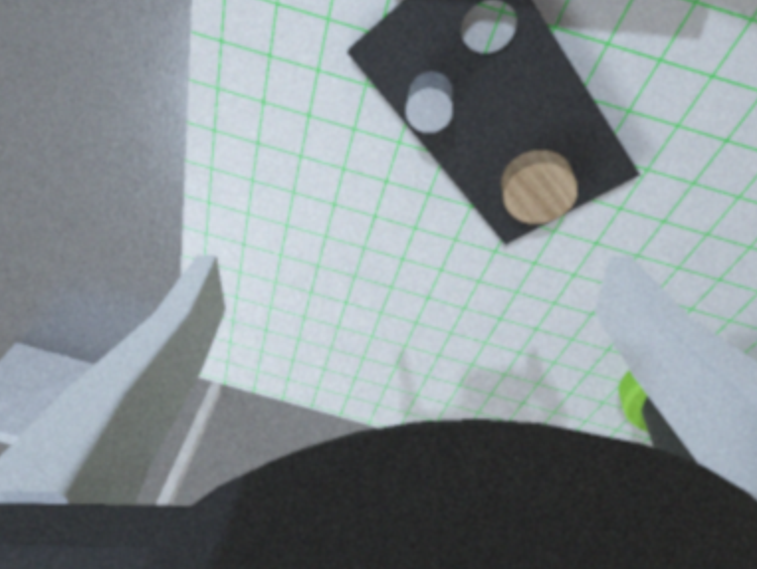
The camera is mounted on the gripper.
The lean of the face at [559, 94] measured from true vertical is 90 deg.
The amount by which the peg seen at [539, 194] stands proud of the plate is 1.7 cm.
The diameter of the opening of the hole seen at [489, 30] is 2.9 cm.
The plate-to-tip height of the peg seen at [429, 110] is 2.6 cm.
